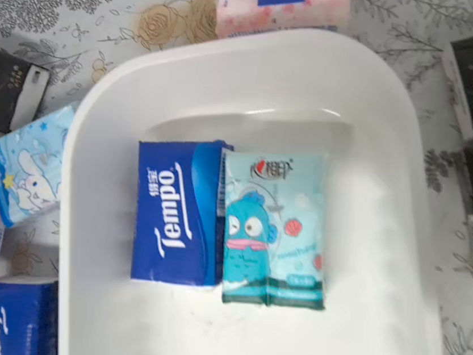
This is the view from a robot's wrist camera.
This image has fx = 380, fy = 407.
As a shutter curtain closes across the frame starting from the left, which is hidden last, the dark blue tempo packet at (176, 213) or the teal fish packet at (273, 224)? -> The teal fish packet.
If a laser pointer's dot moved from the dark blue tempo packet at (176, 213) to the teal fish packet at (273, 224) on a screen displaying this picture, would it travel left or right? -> Right.
